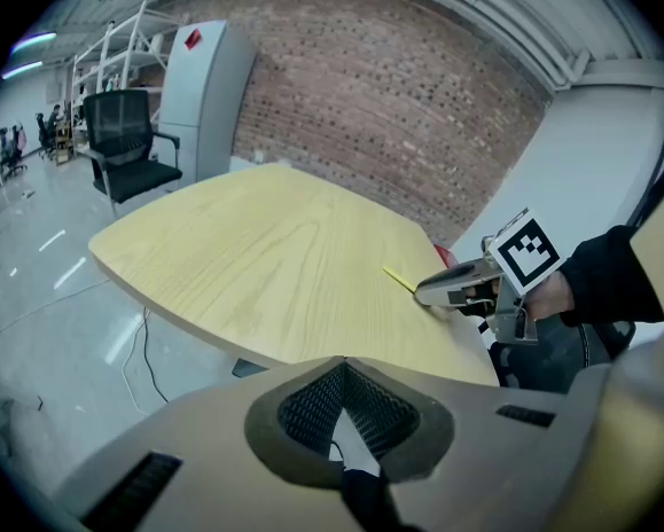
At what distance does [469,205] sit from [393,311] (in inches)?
72.93

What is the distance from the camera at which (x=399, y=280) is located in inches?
10.45

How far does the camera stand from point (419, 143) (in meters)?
1.202

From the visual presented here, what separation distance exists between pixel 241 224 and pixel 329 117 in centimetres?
156.4

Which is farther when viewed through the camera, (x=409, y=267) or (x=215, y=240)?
(x=409, y=267)

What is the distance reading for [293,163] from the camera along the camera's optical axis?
4.986ft

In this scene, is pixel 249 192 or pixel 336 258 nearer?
pixel 336 258

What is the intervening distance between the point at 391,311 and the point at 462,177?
176.7cm

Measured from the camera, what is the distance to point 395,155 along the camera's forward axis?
4.304 ft

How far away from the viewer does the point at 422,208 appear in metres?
1.523

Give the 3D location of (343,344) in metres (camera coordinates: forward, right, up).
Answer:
(0.154, 0.010, -0.075)

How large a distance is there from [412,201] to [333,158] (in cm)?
84.1

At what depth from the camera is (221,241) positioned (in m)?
0.196

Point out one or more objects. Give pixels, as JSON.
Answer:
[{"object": "red-brick wall", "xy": [374, 96]}, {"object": "black office chair", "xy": [127, 137]}]

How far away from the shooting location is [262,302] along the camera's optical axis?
0.517ft

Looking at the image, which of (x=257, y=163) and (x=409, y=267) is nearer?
(x=409, y=267)

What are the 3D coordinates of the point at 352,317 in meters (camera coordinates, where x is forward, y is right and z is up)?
(0.182, 0.022, -0.056)

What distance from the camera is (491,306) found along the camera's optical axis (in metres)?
0.179
